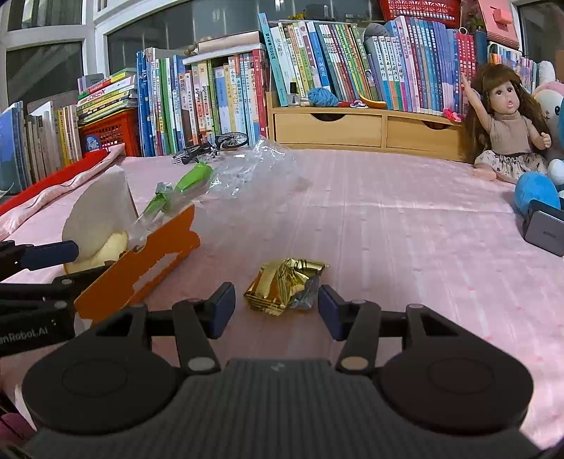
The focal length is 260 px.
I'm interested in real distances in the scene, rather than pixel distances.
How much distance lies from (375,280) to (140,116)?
0.681 meters

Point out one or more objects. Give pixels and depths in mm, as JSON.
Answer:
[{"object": "gold wrapper", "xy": [286, 286], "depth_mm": 160}, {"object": "table", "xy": [405, 226], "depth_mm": 244}]

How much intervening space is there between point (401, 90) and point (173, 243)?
538 millimetres

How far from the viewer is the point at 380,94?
20.08 inches

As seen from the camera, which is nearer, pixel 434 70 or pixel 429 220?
pixel 429 220

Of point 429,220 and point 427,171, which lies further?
point 427,171

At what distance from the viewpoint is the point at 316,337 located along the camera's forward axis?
144 millimetres

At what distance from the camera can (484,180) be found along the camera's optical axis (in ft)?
1.141

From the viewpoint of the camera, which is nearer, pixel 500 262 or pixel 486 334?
pixel 486 334

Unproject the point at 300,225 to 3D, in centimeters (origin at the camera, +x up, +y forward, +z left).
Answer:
(-0.1, 25.8, -2.2)

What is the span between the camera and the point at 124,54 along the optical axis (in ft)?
2.553

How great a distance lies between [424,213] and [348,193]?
9.9 cm

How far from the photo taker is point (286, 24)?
1.621 feet

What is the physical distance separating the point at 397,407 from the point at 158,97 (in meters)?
0.725

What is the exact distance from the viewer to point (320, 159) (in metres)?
0.455

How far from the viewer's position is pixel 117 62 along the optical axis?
77.7 centimetres

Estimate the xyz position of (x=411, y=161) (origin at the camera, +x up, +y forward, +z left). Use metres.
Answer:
(0.120, 0.440, -0.249)

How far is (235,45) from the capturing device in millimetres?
515
